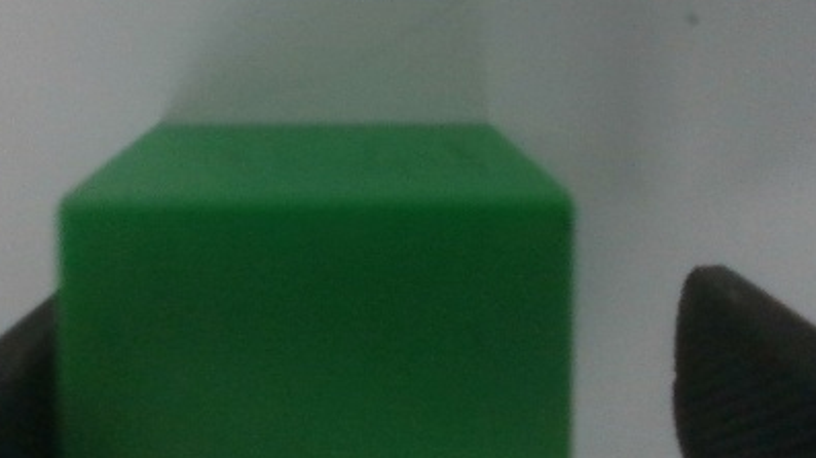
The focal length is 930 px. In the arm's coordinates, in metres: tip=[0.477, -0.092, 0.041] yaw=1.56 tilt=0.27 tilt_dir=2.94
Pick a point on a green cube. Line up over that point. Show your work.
Green cube: at (317, 294)
Where the gripper would land: (403, 337)
Error right in the image ≈ -0.010 m
Error up in the image ≈ 0.013 m
Image right, in the arm's axes = (cos(yaw), sin(yaw)) = (cos(1.56), sin(1.56)) = (0.011, 1.000)
Image up, in the arm's axes = (-sin(yaw), cos(yaw)) = (-1.000, 0.011)
Move = error right × image right + error up × image up = -0.010 × (0.011, 1.000) + 0.013 × (-1.000, 0.011) = (-0.013, -0.010) m
Goal = tip + move = (0.477, -0.092) + (-0.013, -0.010) = (0.464, -0.102) m
Distance to move = √((-0.013)² + (-0.010)²) = 0.016 m
Lined up to begin with (within 0.02 m)? 0.016 < 0.02, so yes
